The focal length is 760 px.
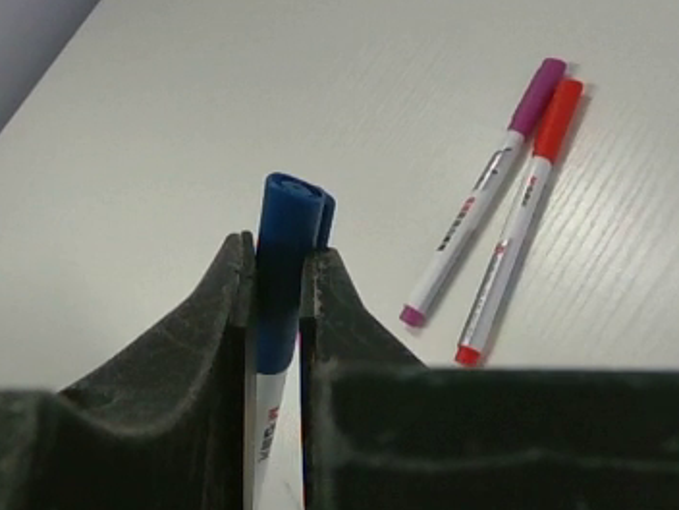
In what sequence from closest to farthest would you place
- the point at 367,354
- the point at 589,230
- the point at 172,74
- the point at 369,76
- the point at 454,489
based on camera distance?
the point at 454,489, the point at 367,354, the point at 589,230, the point at 369,76, the point at 172,74

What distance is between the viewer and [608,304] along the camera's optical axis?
1.036ft

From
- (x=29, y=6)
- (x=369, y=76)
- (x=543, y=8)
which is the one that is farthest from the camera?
(x=29, y=6)

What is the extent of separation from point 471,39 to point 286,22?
0.143 meters

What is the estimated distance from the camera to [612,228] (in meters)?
0.326

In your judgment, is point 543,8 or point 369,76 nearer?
point 543,8

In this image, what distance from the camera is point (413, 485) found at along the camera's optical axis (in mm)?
34

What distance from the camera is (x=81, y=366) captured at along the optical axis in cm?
46.7

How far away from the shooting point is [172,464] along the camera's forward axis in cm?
6.3

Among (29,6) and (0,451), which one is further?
(29,6)

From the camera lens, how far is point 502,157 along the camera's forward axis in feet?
1.174

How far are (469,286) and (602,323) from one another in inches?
2.43

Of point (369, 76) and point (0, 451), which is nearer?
point (0, 451)

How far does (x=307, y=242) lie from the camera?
14.1 centimetres

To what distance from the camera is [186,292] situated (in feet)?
1.456

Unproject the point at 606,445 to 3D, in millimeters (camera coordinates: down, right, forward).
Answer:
(8, 11, 34)

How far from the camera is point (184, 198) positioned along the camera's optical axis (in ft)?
1.566

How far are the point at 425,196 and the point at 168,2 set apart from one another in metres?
0.311

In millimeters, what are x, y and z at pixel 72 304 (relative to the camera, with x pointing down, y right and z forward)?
(31, -173, 493)

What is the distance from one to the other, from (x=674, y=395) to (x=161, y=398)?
0.177ft

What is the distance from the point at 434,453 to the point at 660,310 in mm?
297

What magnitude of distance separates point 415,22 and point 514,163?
0.120m

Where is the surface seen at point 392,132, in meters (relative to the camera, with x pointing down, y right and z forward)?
(-0.067, 0.029, 0.408)
